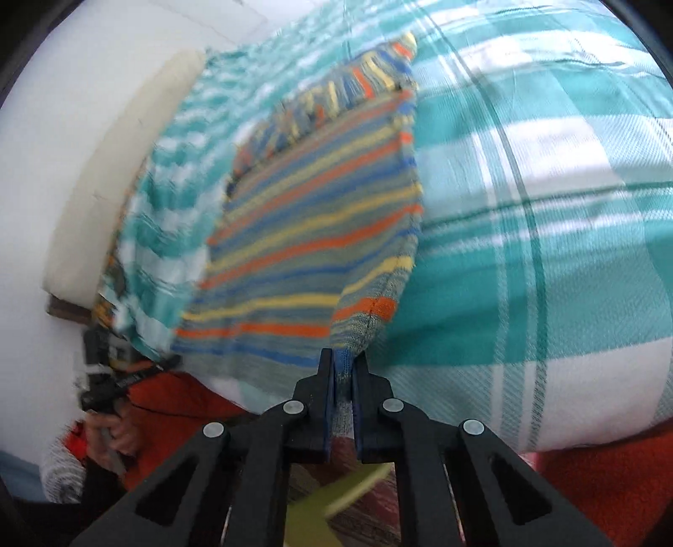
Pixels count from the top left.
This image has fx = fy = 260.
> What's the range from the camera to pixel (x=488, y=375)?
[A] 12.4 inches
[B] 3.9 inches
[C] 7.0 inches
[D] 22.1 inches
B
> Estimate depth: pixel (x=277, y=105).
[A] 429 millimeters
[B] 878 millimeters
A
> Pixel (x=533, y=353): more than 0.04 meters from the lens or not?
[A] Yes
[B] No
A
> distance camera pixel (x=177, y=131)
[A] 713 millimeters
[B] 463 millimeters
A
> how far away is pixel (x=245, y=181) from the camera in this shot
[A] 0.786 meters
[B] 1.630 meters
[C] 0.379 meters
C
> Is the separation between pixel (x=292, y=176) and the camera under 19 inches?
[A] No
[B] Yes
B
